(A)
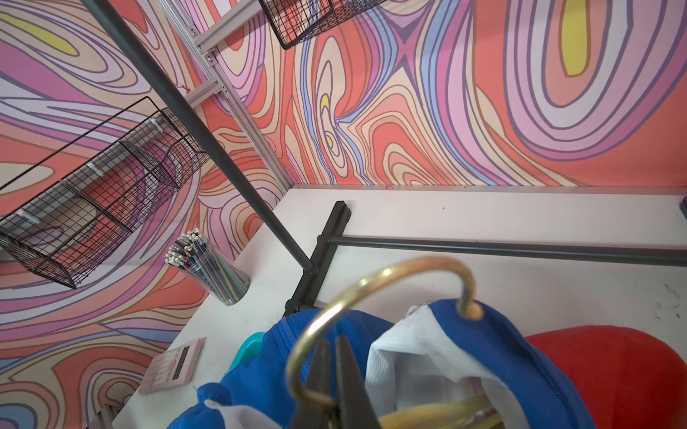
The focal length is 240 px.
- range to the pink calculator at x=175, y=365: 0.53 m
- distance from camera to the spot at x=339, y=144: 0.67 m
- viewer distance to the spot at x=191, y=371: 0.51 m
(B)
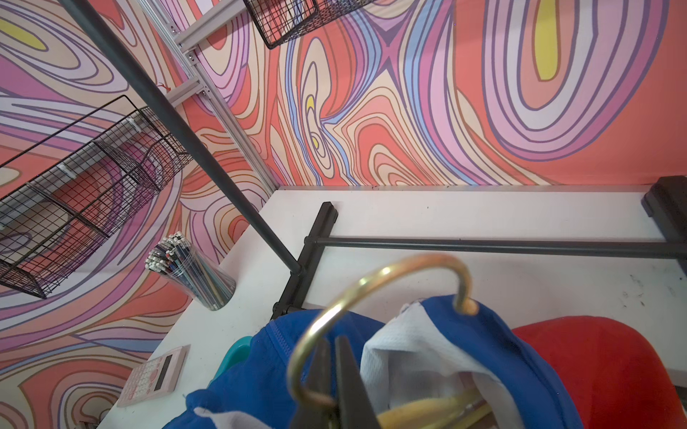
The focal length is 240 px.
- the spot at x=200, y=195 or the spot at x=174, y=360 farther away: the spot at x=200, y=195
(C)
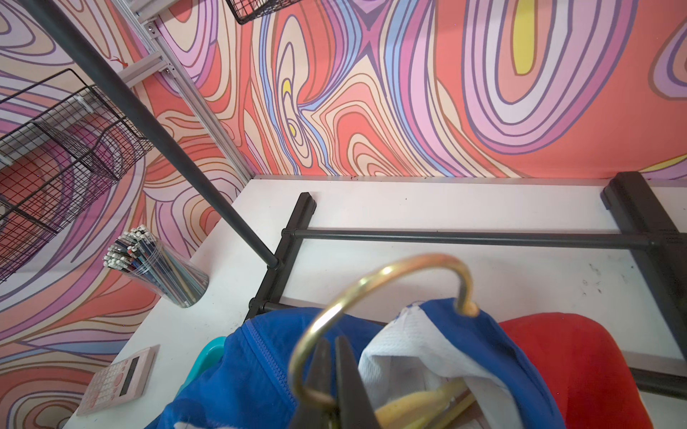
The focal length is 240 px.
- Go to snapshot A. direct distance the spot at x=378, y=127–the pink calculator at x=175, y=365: 0.68 m
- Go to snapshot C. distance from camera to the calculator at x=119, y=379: 0.48 m
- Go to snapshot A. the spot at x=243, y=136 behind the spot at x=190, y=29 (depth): 0.16 m
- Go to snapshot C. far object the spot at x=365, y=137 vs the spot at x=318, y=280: the spot at x=365, y=137
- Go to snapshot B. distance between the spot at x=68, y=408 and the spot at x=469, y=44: 1.03 m
